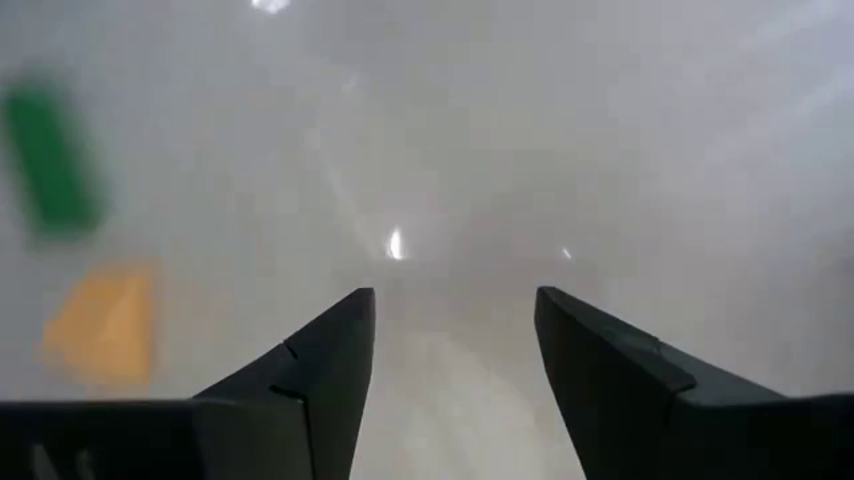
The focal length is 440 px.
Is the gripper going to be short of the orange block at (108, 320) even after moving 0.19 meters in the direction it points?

no

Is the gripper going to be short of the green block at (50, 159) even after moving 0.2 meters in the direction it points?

no

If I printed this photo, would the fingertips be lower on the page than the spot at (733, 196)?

Yes.

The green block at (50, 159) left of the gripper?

yes

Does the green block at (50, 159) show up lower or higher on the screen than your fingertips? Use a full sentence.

The green block at (50, 159) is higher in the photo.

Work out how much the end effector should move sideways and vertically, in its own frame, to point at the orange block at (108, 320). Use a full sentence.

To center the orange block at (108, 320) on the tool axis, the gripper moves 6.8 inches to the left and 2.4 inches down.

